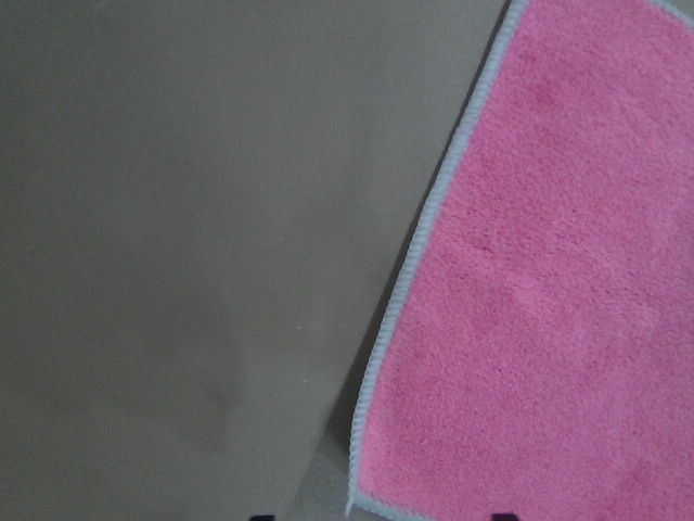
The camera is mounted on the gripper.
- depth of pixel (304, 435) (cm): 19.8
- estimated depth of pixel (383, 322) (cm): 20.1
- pixel (248, 480) distance from lens (cm): 19.5
- distance camera to pixel (34, 139) (cm): 17.3
